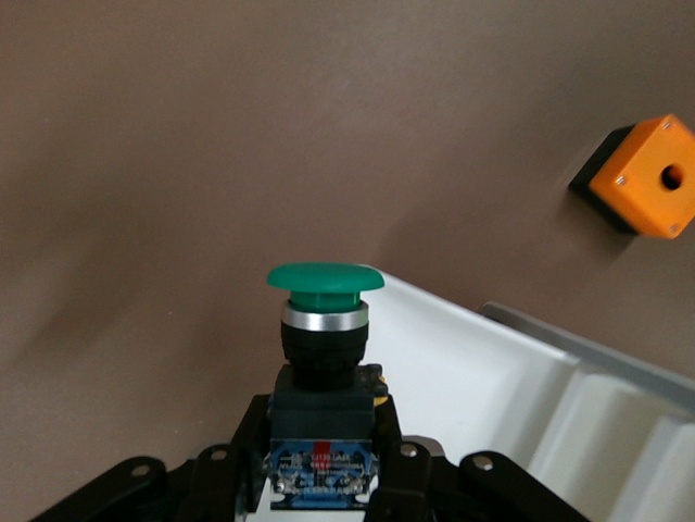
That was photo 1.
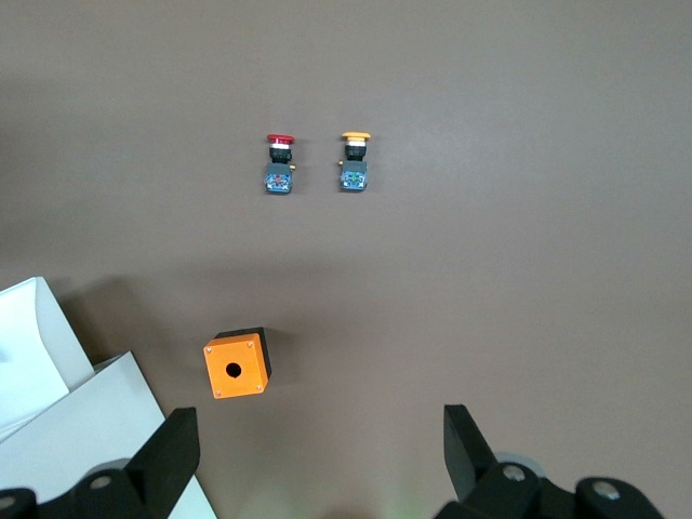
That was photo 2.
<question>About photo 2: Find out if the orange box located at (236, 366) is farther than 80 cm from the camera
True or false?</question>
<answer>False</answer>
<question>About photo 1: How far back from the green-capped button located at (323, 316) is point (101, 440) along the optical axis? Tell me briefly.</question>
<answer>Close to 26.6 cm.</answer>
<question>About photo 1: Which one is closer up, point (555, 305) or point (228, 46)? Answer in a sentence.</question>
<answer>Pretty sure it's point (228, 46).</answer>
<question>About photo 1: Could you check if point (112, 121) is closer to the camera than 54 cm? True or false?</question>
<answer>True</answer>
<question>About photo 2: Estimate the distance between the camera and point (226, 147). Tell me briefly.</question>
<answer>59.3 cm from the camera.</answer>
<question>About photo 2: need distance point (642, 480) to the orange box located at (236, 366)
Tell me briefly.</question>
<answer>Roughly 66.4 cm in a straight line.</answer>
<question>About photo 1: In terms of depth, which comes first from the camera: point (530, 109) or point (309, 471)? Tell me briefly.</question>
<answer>Looks like point (309, 471).</answer>
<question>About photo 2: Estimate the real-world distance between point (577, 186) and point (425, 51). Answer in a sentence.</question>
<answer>The distance is about 28.7 cm.</answer>
